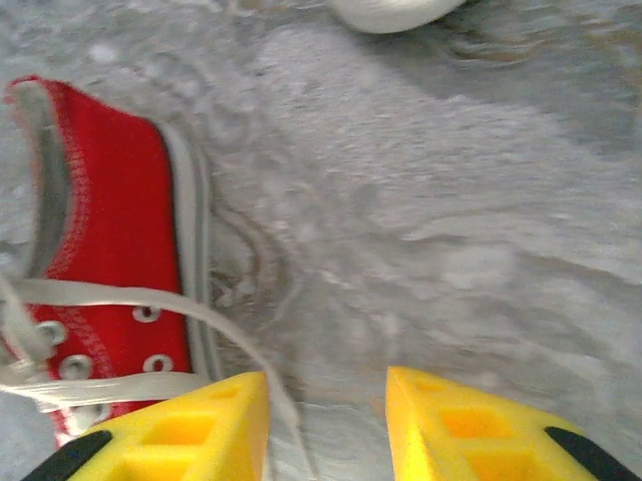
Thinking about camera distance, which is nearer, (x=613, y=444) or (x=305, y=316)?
(x=613, y=444)

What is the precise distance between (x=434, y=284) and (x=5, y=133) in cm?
34.3

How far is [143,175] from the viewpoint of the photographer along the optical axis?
0.16 metres

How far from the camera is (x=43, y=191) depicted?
0.15 m

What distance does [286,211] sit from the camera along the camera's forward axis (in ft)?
0.57

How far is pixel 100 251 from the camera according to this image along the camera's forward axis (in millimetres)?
142

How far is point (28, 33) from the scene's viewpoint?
12.32 inches

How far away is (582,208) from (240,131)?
0.489ft

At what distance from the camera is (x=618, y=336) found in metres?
0.12

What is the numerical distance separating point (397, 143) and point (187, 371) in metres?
0.12

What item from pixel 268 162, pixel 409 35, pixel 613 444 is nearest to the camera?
pixel 613 444

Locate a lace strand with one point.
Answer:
(120, 292)

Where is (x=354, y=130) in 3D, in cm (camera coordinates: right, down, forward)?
(1.4, -4.7, 16.6)

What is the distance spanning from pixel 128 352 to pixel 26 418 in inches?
6.09

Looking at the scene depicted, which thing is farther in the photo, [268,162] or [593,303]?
[268,162]

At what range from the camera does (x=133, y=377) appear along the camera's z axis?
0.445ft

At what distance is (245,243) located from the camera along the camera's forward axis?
0.594 feet

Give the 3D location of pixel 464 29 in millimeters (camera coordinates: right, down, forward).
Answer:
(56, -83, 152)
